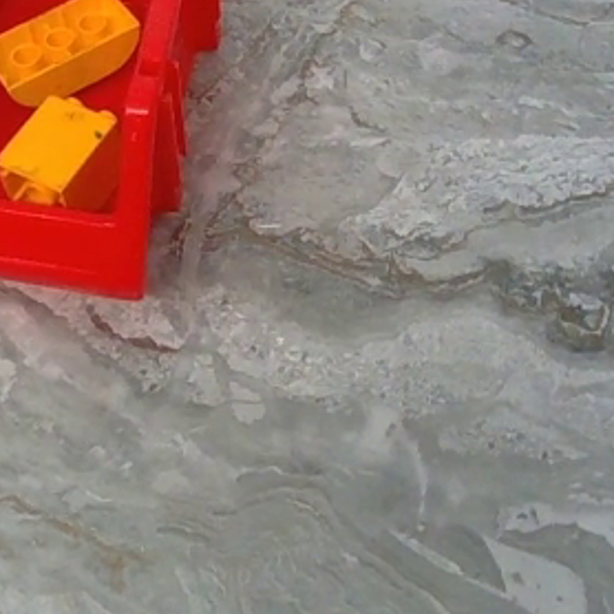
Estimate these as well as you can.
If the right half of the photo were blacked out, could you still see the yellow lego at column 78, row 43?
yes
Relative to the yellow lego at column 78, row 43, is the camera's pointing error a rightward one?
yes
